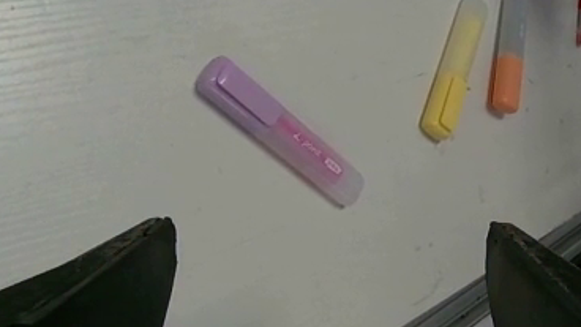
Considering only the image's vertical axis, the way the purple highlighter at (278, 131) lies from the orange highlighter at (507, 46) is down.
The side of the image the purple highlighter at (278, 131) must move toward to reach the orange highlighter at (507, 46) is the right.
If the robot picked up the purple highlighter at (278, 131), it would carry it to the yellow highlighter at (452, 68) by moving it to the right in the frame.
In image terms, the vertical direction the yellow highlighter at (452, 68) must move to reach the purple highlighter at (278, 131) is down.
